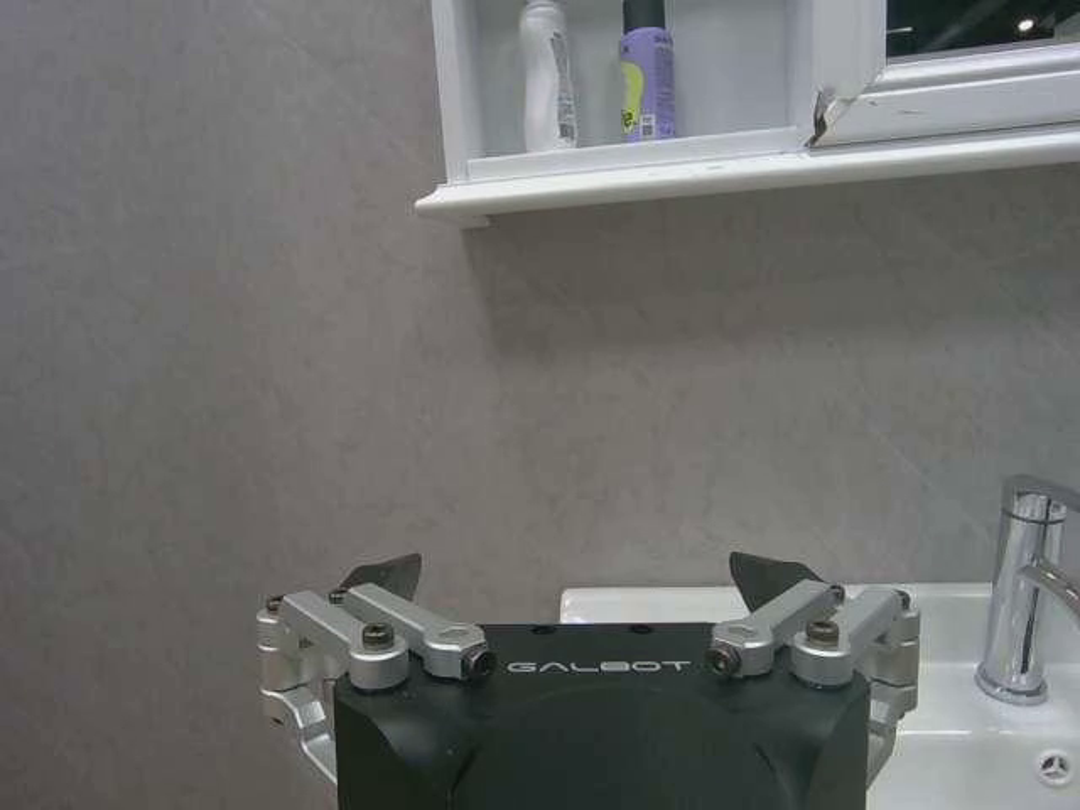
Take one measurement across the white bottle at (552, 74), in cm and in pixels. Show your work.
True size ≈ 3.6 cm
Endpoints: (525, 76), (570, 74)
Apparent size = √((570 - 525)² + (76 - 74)²) = 45 px
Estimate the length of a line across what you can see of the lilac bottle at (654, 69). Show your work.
True size ≈ 3.8 cm
Endpoints: (623, 71), (672, 69)
Apparent size = √((672 - 623)² + (71 - 69)²) = 49 px
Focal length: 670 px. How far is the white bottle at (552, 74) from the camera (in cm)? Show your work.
Distance = focal length · true size / apparent size = 670 · 3.6 / 45 = 53.6 cm
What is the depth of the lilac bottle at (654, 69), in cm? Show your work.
Distance = focal length · true size / apparent size = 670 · 3.8 / 49 = 52.0 cm
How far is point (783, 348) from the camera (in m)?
0.589
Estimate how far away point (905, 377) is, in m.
0.585
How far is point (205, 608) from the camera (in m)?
0.713
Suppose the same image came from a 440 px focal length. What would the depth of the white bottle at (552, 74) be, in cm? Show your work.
Distance = focal length · true size / apparent size = 440 · 3.6 / 45 = 35.2 cm
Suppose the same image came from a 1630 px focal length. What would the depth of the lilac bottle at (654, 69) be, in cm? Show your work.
Distance = focal length · true size / apparent size = 1630 · 3.8 / 49 = 126.4 cm
